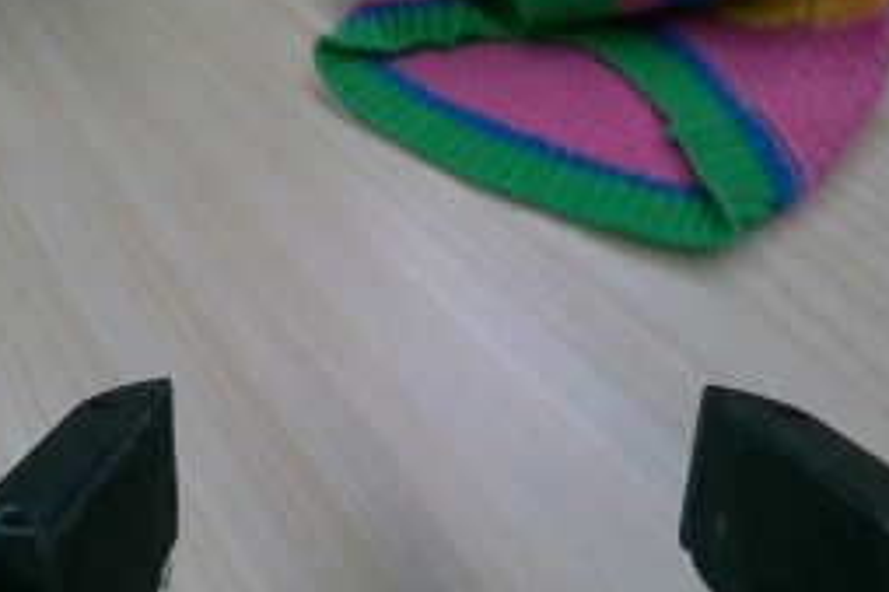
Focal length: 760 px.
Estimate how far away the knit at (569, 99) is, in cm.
21.7
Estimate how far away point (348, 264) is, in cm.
21.4
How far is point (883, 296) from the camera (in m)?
0.189
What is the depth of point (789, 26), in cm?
22.7
